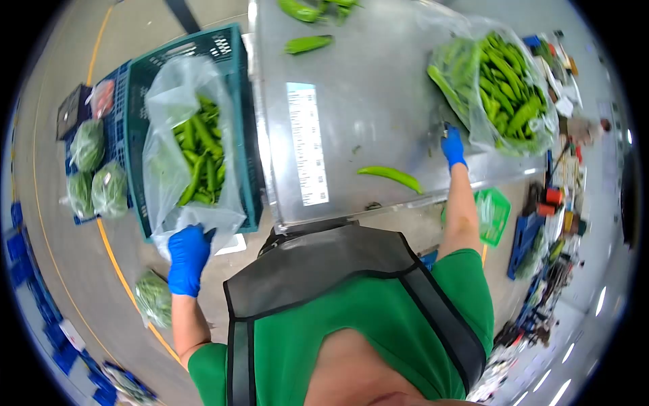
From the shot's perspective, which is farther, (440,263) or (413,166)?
(413,166)

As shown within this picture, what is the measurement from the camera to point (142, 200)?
1.497ft

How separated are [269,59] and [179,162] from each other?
33.8 cm

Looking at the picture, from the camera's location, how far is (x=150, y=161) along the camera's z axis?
44.7 cm

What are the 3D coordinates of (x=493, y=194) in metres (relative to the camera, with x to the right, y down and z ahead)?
(1.546, -0.058, 1.374)

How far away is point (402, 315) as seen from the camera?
0.628 feet

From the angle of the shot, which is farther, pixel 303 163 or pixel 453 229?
pixel 303 163

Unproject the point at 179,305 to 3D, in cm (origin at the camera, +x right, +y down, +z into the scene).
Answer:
(-23.4, 17.3, 25.5)

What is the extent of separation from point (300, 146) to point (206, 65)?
295 millimetres

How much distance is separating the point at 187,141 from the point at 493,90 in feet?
2.97

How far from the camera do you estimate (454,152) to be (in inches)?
18.64

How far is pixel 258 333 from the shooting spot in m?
0.20

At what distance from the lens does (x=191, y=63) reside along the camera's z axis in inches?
10.90

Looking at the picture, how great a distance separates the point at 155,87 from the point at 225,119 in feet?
0.60

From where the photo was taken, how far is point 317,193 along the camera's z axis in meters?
0.52

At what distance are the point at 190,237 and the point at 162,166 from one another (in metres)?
0.33

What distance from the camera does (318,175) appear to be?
51.4cm

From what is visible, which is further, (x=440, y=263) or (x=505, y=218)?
(x=505, y=218)

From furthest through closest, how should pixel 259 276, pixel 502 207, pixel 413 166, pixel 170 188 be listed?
1. pixel 502 207
2. pixel 413 166
3. pixel 170 188
4. pixel 259 276

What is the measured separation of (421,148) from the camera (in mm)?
576

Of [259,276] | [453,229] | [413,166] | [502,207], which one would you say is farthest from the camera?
[502,207]

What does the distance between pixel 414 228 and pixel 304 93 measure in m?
1.42

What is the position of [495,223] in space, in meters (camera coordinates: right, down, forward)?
(1.687, 0.212, 1.461)
